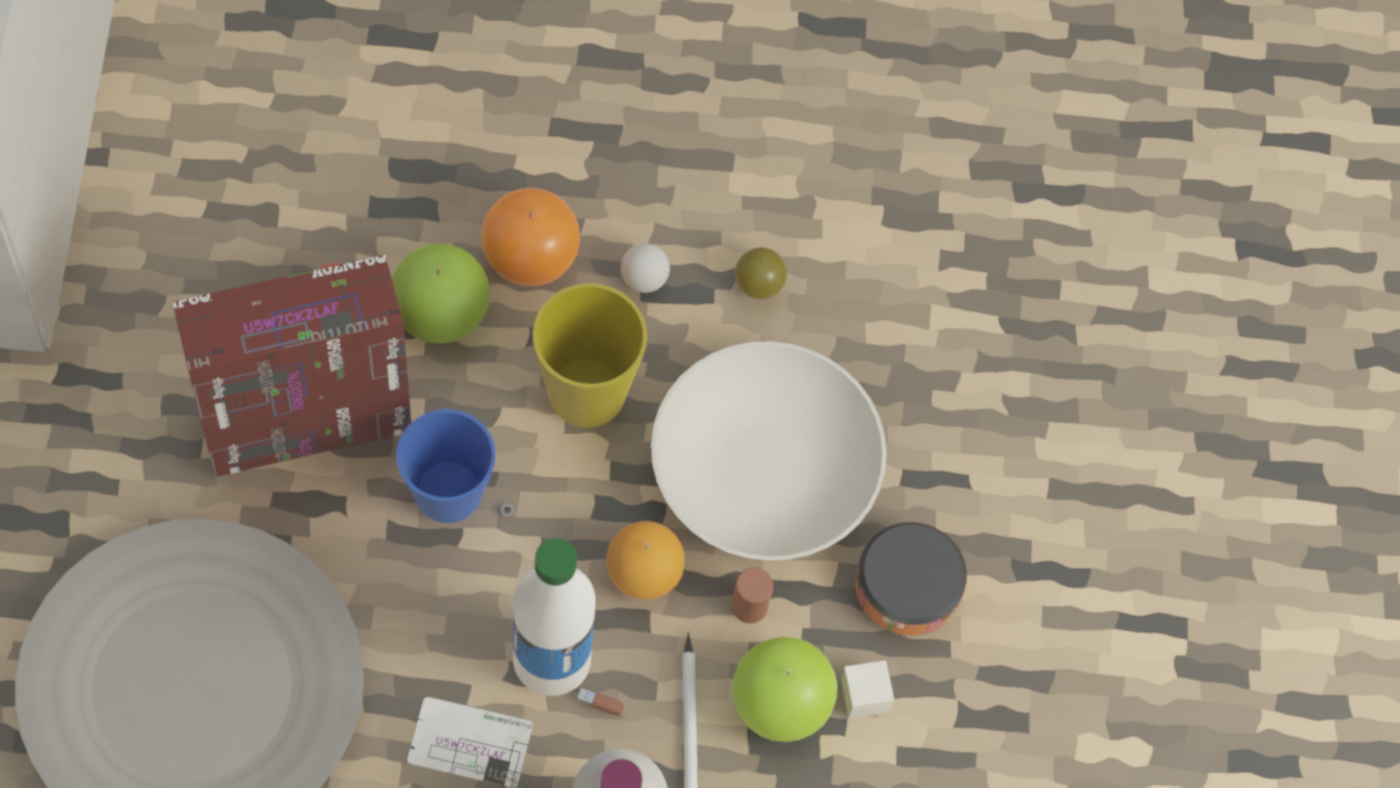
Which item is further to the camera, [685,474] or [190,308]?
[685,474]

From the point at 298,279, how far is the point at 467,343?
249 millimetres

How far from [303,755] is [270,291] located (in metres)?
0.36

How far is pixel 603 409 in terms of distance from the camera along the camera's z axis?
93.37 inches

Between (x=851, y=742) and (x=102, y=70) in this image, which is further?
(x=102, y=70)

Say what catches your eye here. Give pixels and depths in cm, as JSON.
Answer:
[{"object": "card", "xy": [470, 742], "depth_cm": 230.8}, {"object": "ball", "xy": [645, 267], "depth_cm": 243.1}]

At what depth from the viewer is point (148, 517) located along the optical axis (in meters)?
2.37

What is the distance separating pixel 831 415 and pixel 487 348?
0.28 meters

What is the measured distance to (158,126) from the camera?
2498 millimetres

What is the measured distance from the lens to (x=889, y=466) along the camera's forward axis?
241.7 cm

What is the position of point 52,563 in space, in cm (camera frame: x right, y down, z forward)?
(-50.3, 13.2, 234.5)

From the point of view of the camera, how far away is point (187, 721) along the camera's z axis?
2298 millimetres

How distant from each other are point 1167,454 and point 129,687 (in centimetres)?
84.2

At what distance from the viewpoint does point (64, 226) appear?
7.953 ft

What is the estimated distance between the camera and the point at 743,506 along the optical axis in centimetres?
239.2

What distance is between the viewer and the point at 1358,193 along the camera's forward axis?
8.325 feet

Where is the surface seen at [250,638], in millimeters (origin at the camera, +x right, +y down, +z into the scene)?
(-347, 189, 2327)
